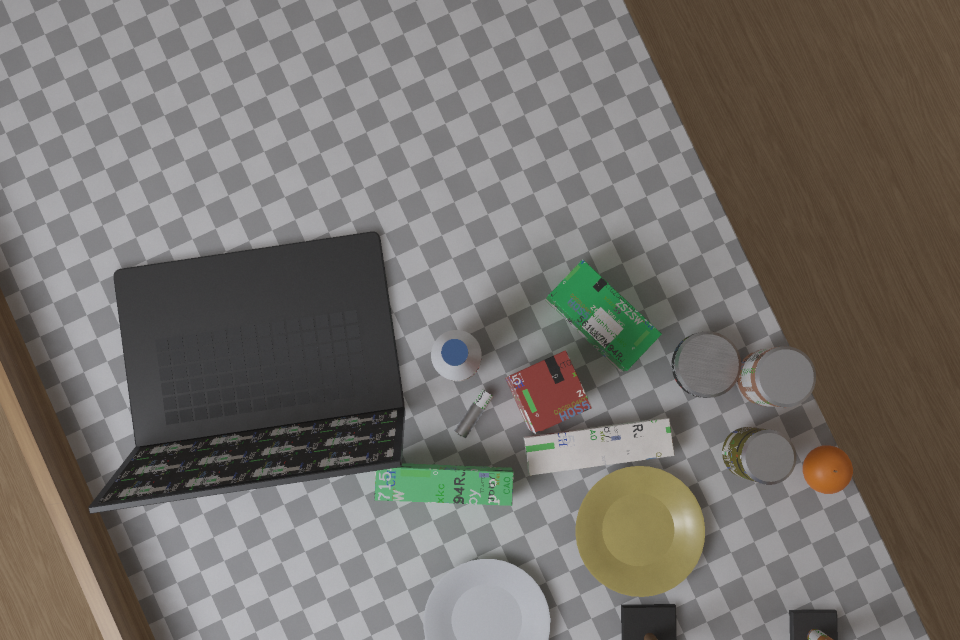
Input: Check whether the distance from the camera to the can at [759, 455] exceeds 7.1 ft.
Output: No.
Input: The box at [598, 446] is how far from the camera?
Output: Close to 4.9 ft.
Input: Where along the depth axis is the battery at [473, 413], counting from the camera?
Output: Its depth is about 5.0 ft.
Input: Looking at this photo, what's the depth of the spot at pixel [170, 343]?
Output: Estimated at 5.0 ft.
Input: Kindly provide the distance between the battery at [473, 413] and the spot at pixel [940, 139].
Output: Around 4.0 ft, point to point.
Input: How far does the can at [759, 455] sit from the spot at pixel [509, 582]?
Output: Somewhere around 1.2 ft.
